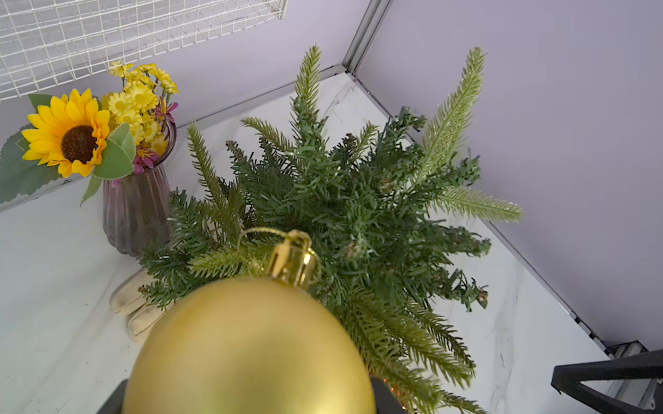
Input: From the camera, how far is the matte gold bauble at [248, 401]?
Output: 6 centimeters
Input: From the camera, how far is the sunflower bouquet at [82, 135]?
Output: 29 centimeters
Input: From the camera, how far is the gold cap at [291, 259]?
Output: 9 centimeters
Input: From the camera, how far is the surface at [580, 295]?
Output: 77 centimeters
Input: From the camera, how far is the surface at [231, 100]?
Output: 68 centimeters
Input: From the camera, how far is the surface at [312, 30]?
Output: 70 centimeters
